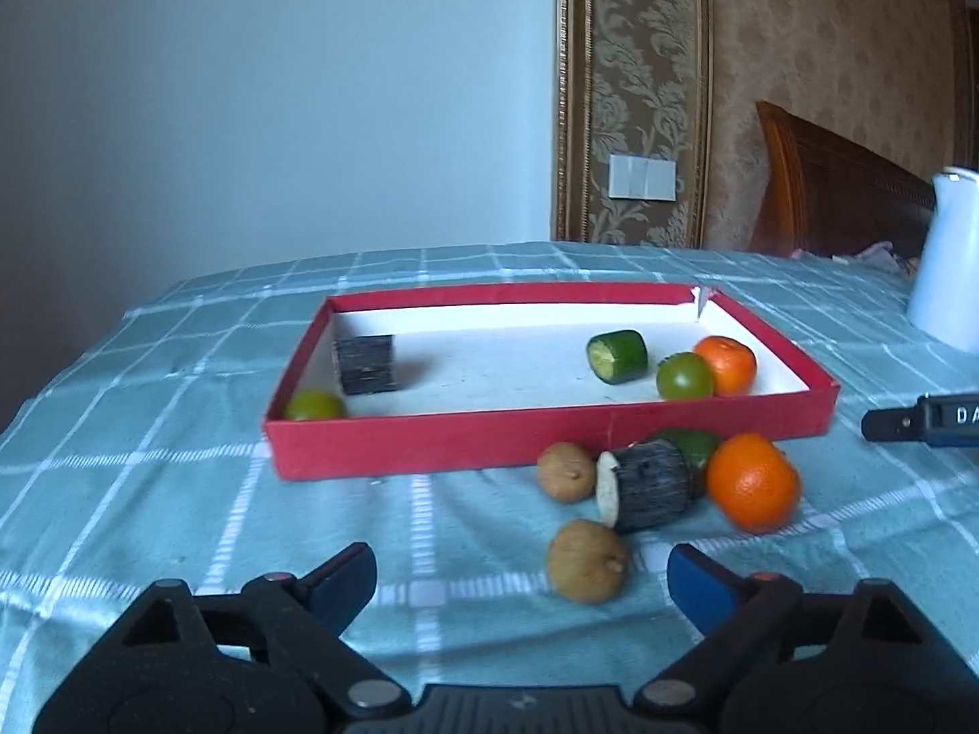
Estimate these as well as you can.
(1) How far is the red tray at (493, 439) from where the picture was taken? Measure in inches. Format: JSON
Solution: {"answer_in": 8.9}
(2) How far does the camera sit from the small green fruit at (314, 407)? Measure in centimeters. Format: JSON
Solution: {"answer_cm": 22.3}
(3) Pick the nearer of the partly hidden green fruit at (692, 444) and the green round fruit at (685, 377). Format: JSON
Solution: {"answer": "partly hidden green fruit"}
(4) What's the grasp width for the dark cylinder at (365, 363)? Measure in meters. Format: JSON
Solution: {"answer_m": 0.034}
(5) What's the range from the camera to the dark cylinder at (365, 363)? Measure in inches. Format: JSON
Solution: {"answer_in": 10.9}
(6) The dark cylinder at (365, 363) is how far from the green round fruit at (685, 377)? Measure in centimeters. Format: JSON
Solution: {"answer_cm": 18.3}
